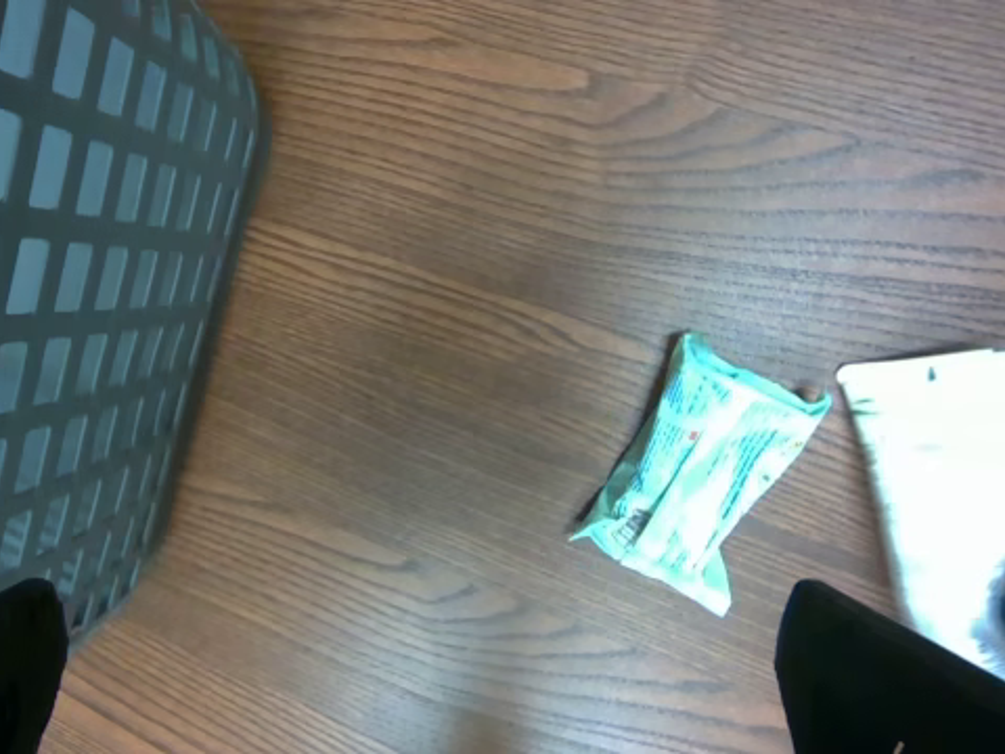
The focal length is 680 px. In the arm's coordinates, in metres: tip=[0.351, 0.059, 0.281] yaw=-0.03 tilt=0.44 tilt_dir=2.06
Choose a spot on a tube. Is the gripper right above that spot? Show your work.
Tube: pixel (947, 409)
Where the gripper would land: (525, 400)
Offset right in the image ≈ 0.200 m
Offset up in the image ≈ 0.004 m
Image right, in the arm's axes = (cos(yaw), sin(yaw)) = (cos(-0.03), sin(-0.03)) = (1.000, -0.030)
Image up, in the arm's axes = (-sin(yaw), cos(yaw)) = (0.030, 1.000)
Move = offset right * image right + offset up * image up = 0.200 * (1.000, -0.030) + 0.004 * (0.030, 1.000) = (0.200, -0.002) m
Goal = tip + move = (0.351, 0.059) + (0.200, -0.002) = (0.551, 0.057) m
Length of the move = sqrt(0.200^2 + (-0.002)^2) = 0.200 m
Lined up (within 0.02 m)? 0.200 >= 0.02, so no
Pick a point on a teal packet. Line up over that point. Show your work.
Teal packet: pixel (729, 428)
Where the gripper would land: (525, 400)
Offset right in the image ≈ 0.102 m
Offset up in the image ≈ -0.009 m
Image right, in the arm's axes = (cos(yaw), sin(yaw)) = (cos(-0.03), sin(-0.03)) = (1.000, -0.030)
Image up, in the arm's axes = (-sin(yaw), cos(yaw)) = (0.030, 1.000)
Move = offset right * image right + offset up * image up = 0.102 * (1.000, -0.030) + (-0.009) * (0.030, 1.000) = (0.102, -0.012) m
Goal = tip + move = (0.351, 0.059) + (0.102, -0.012) = (0.453, 0.047) m
Length of the move = sqrt(0.102^2 + (-0.012)^2) = 0.103 m
Lined up already (within 0.02 m)? 0.103 >= 0.02, so no
